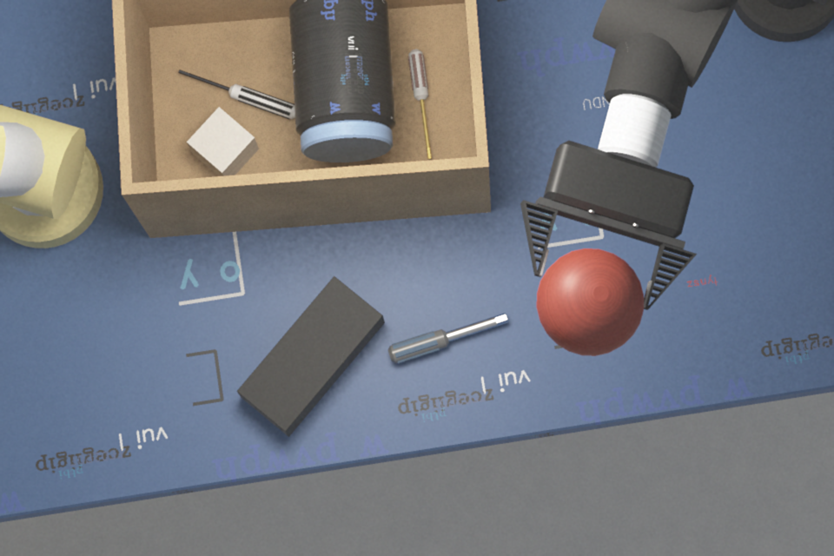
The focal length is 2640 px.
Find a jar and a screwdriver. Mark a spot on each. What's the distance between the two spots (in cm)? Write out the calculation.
Jar: pixel (342, 78), depth ~ 218.8 cm
Screwdriver: pixel (439, 340), depth ~ 227.7 cm
Gap across the image ~ 23.3 cm
Depth gap = 227.7 - 218.8 = 8.9 cm
Distance = sqrt(gap across the image**2 + depth gap**2) = sqrt(23.3**2 + 8.9**2) = 24.9 cm
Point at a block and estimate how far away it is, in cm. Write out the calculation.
Location: (311, 356)
Opposite edges: (262, 414), (360, 298)
Span in the image = sqrt((360 - 262)**2 + (414 - 298)**2) = 152 px
Real span ~ 13.0 cm
Distance = focal length * real span / span in the image = 2640 * 13.0 / 152 = 225.8 cm
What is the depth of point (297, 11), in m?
2.220
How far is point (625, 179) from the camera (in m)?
1.923
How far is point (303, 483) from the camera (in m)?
3.162
